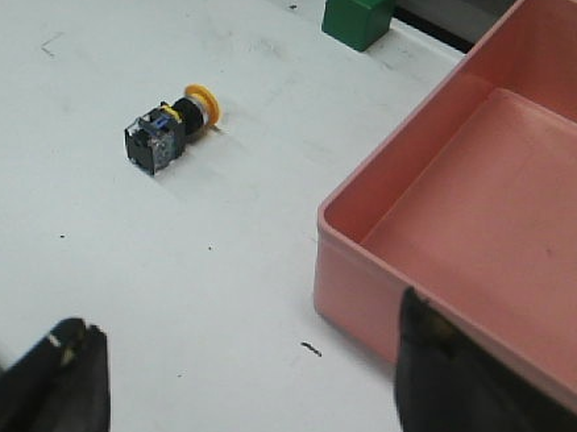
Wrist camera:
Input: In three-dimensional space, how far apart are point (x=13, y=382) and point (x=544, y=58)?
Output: approximately 55.7 cm
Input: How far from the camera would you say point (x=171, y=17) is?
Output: approximately 62.3 cm
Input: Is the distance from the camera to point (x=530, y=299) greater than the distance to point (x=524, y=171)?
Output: no
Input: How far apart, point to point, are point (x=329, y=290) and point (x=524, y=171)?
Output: approximately 22.4 cm
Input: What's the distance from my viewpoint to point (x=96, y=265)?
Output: approximately 44.8 cm
